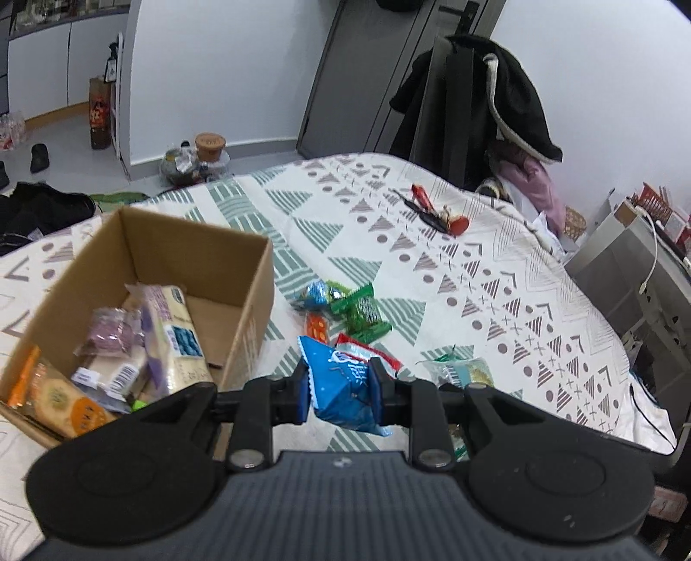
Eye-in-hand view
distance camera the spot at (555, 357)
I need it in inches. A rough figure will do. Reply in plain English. The depth of the spot at (555, 357) is 15 in.
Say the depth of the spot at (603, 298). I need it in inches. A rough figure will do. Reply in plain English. Seen from the camera, the spot at (603, 298) lies at a depth of 31 in.
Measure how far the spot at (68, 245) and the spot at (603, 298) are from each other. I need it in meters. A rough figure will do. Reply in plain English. Straight-line distance, the spot at (68, 245) to the spot at (603, 298): 1.30 m.
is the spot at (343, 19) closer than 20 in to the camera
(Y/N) N.
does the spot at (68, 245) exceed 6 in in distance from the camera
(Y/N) Y.
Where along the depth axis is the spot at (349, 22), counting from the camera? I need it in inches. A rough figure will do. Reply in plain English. Measured from the camera, the spot at (349, 22) is 45 in away.
